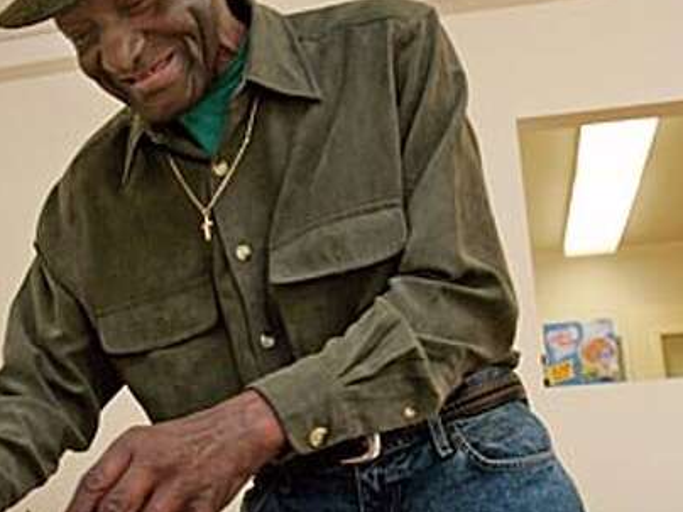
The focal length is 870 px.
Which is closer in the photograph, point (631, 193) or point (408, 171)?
point (408, 171)

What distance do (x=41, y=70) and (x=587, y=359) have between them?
193cm

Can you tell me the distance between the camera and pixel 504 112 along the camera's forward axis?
2.53 meters

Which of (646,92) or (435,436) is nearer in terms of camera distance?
(435,436)

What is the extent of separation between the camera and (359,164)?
0.80 meters

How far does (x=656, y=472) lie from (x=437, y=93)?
172 centimetres

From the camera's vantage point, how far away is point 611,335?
2.60m

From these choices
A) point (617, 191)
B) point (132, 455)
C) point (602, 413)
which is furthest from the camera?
point (617, 191)

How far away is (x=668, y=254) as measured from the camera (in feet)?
18.4

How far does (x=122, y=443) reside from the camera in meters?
0.50

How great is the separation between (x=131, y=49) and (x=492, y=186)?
1788 millimetres

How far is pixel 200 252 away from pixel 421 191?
0.25 meters

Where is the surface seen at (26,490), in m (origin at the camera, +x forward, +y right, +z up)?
(0.69, -0.26, -0.19)

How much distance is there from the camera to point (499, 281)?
0.68 m

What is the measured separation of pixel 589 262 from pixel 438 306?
16.9 ft

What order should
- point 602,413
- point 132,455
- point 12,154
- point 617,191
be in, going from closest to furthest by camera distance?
point 132,455
point 602,413
point 12,154
point 617,191

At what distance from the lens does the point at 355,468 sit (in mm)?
762

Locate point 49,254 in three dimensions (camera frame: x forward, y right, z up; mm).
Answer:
(924, -316, 1)

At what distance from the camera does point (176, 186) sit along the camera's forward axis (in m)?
0.89

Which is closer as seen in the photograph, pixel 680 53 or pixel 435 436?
pixel 435 436

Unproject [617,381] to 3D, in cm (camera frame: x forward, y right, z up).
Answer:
(249, 77, -36)

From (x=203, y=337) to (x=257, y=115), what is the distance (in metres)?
0.23

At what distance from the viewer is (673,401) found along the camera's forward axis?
226cm
